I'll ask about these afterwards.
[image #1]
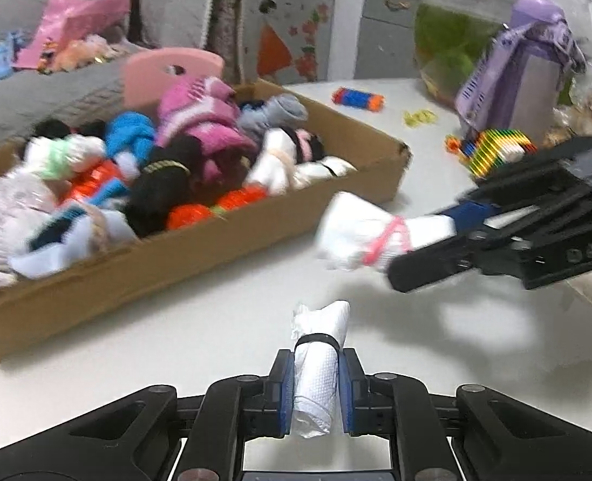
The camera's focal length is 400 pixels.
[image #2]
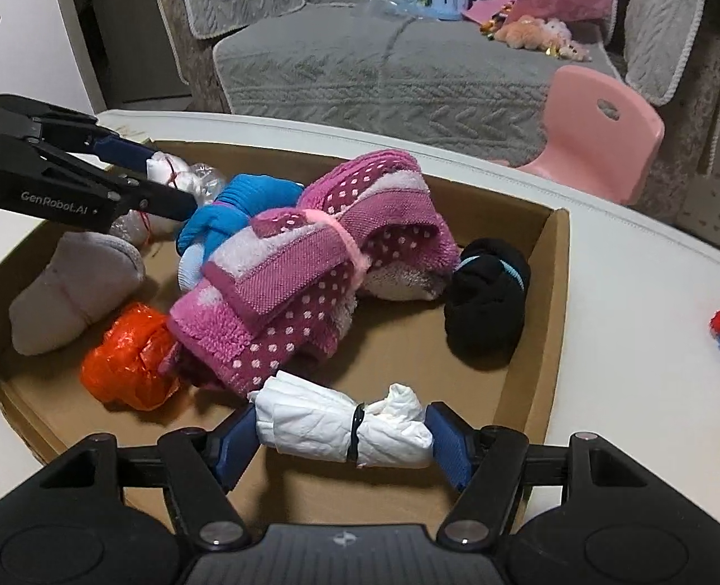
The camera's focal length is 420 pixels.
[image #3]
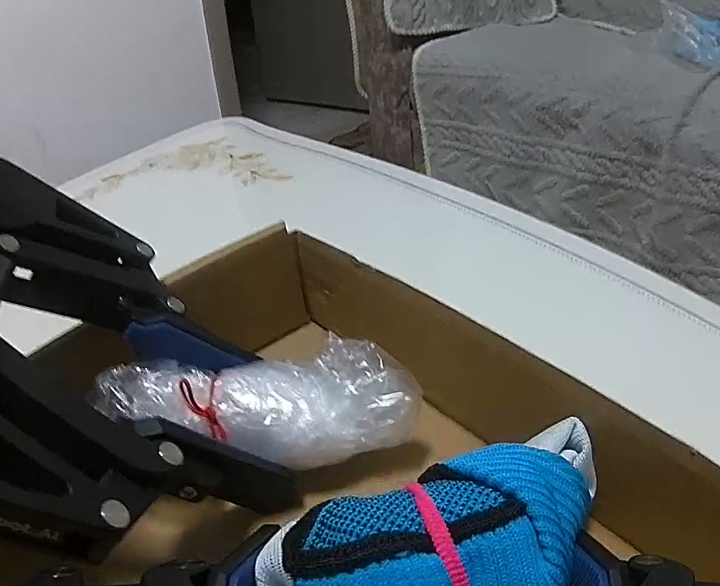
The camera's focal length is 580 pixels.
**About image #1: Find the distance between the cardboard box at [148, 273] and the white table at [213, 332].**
A string stretched from the cardboard box at [148, 273] to the white table at [213, 332] would measure 48 millimetres.

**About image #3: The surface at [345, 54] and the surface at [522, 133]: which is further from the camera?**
Measured from the camera, the farther of the surface at [345, 54] and the surface at [522, 133] is the surface at [345, 54].

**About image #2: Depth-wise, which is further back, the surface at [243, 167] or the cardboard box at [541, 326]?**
Between the surface at [243, 167] and the cardboard box at [541, 326], the more distant from the lens is the surface at [243, 167].

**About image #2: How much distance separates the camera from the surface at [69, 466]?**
The z-distance from the camera to the surface at [69, 466] is 67 millimetres.

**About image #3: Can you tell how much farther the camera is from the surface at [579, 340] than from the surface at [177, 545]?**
The depth of the surface at [579, 340] exceeds that of the surface at [177, 545] by 68 millimetres.

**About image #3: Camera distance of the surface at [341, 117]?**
The range from the camera to the surface at [341, 117] is 2180 millimetres.

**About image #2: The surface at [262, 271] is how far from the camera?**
The distance from the camera to the surface at [262, 271] is 156 millimetres.

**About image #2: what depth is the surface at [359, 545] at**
The camera sees the surface at [359, 545] at a depth of 49 millimetres.

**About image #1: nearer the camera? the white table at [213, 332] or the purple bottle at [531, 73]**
When the white table at [213, 332] and the purple bottle at [531, 73] are compared by distance to the camera, the closer is the white table.

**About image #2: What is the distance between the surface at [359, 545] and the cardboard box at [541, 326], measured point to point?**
Straight-line distance, the surface at [359, 545] to the cardboard box at [541, 326]: 134 millimetres.

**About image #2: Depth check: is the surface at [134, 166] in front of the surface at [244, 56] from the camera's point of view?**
Yes.

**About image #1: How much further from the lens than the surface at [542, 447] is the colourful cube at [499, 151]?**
How much farther the colourful cube at [499, 151] is than the surface at [542, 447] from the camera: 284 millimetres.

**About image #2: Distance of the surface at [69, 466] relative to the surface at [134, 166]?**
Going straight from the surface at [134, 166] to the surface at [69, 466] covers 229 millimetres.

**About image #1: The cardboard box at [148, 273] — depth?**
The camera is separated from the cardboard box at [148, 273] by 213 millimetres.

